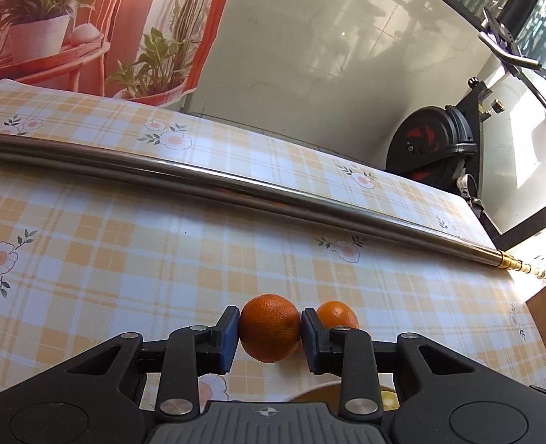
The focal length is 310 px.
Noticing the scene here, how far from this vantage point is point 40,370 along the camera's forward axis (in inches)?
5.36

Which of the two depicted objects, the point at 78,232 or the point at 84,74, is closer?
the point at 78,232

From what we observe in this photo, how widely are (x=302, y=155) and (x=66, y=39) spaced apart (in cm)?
53.8

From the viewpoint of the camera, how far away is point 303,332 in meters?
0.133

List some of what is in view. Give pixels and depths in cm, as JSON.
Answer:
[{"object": "exercise bike", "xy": [433, 145], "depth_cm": 114.7}, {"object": "checked tablecloth", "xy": [147, 258], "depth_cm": 22.6}, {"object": "long steel pole", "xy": [233, 185], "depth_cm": 28.5}]

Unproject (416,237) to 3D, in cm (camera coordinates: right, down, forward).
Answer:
(17.7, 1.7, 36.0)

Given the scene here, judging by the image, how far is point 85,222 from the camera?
223mm

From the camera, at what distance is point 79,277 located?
19.1cm

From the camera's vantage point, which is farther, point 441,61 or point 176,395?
point 441,61

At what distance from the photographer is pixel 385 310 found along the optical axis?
282 millimetres

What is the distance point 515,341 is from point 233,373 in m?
0.415

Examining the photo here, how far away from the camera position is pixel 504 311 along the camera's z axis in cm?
37.0

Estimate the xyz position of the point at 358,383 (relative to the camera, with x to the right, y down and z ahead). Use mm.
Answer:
(21, 39, 68)

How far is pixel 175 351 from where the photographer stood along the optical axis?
0.085 meters

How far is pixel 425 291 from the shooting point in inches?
12.82

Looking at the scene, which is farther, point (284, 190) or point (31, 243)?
point (284, 190)

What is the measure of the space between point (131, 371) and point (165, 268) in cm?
15.9

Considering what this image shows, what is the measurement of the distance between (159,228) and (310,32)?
1.208m
